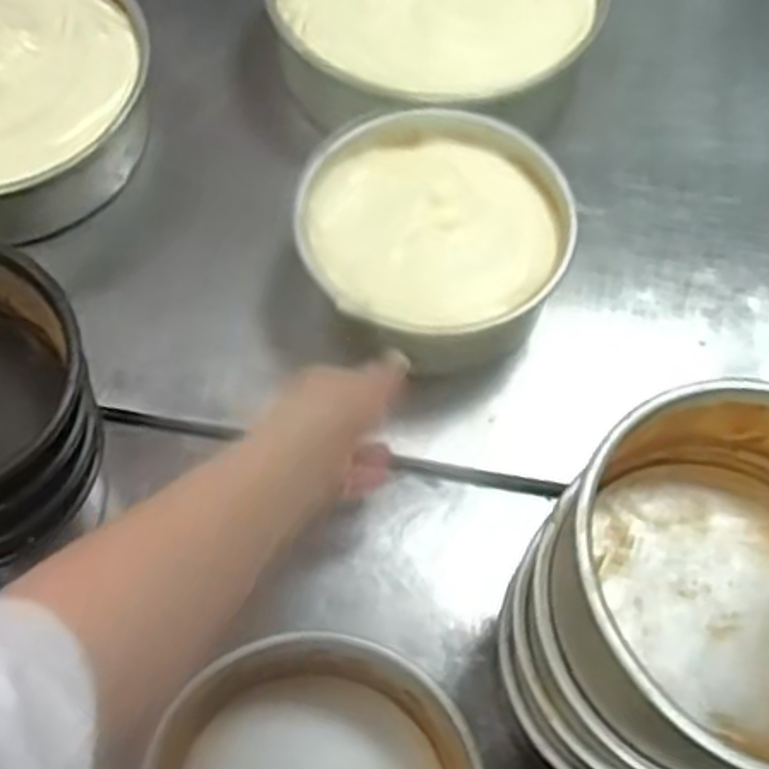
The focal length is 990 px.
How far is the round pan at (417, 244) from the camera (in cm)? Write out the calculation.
Endpoints: (291, 235), (577, 235)
True size ≈ 20.6 cm
Size in the image = 577 - 291 = 286 px
Depth = focal length * true size / size in the image = 990 * 20.6 / 286 = 71.3 cm
